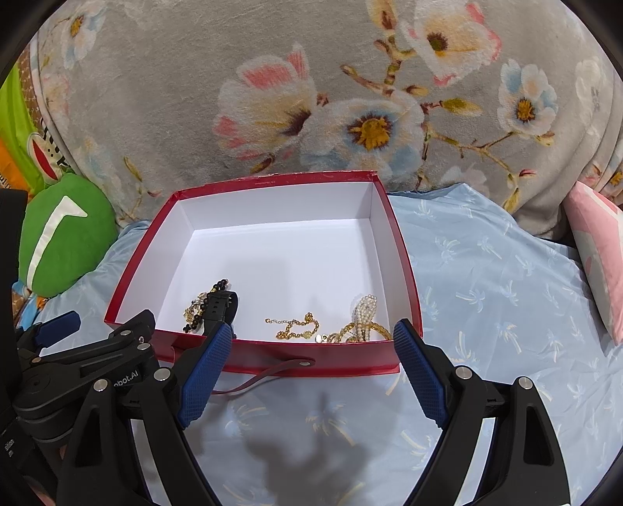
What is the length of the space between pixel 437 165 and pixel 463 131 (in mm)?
88

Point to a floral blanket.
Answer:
[311, 98]

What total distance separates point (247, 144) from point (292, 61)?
0.535 ft

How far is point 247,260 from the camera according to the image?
1.153 ft

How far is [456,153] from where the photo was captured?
1.154ft

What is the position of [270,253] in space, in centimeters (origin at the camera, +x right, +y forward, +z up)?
(-6.4, 35.7, 1.2)

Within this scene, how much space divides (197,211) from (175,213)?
0.040 meters

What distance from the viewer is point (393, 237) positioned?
0.263 metres

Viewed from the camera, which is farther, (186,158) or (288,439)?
(186,158)

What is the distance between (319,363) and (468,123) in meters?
0.428

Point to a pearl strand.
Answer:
(365, 307)

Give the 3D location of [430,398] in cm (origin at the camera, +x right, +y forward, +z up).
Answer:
(4.0, 6.6, -4.7)

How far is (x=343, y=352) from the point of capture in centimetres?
18.2

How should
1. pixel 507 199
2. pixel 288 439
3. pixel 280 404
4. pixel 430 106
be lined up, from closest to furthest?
pixel 288 439, pixel 280 404, pixel 430 106, pixel 507 199

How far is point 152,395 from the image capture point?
0.170ft

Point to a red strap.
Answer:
[268, 374]

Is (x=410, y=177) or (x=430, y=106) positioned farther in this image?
(x=410, y=177)

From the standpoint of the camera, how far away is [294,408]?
0.696 feet

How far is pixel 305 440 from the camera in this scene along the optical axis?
185 mm

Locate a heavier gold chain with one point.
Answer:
(351, 332)

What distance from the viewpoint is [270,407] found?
0.698ft
